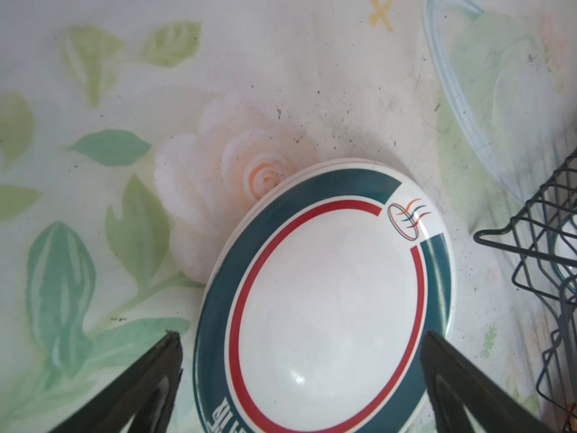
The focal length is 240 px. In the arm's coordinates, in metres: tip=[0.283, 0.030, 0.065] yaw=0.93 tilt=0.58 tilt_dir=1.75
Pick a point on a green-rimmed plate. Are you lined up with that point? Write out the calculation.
Green-rimmed plate: at (329, 291)
Where the gripper would land: (265, 300)
Offset right in the picture ≈ 0.045 m
Offset up in the picture ≈ -0.004 m
Picture right, in the arm's axes = (cos(yaw), sin(yaw)) = (cos(0.93), sin(0.93)) = (0.598, 0.802)
Picture up, in the arm's axes = (-sin(yaw), cos(yaw)) = (-0.802, 0.598)
Move = offset right * picture right + offset up * picture up = 0.045 * (0.598, 0.802) + (-0.004) * (-0.802, 0.598) = (0.030, 0.034) m
Target = tip + move = (0.283, 0.030) + (0.030, 0.034) = (0.313, 0.064) m
Distance to move = sqrt(0.030^2 + 0.034^2) = 0.045 m
Lined up (within 0.02 m)? 0.045 >= 0.02, so no
